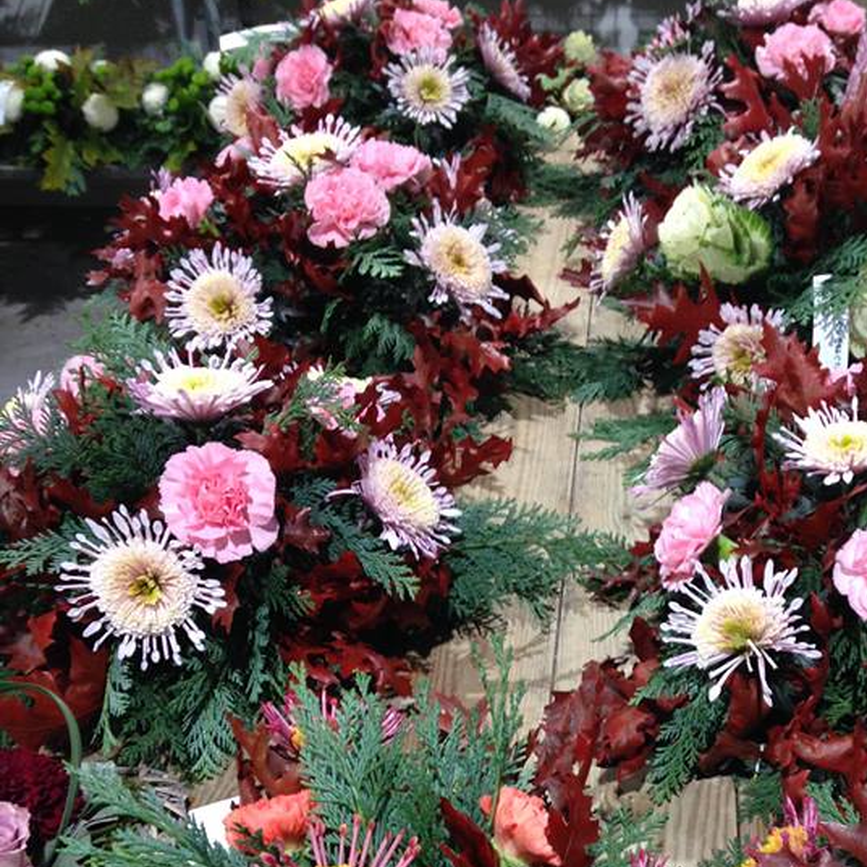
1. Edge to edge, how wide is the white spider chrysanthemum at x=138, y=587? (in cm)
8.6
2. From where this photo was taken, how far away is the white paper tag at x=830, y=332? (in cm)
127.3
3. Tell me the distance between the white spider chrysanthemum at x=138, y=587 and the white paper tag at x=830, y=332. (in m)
0.423
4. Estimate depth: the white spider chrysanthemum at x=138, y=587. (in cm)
114.0
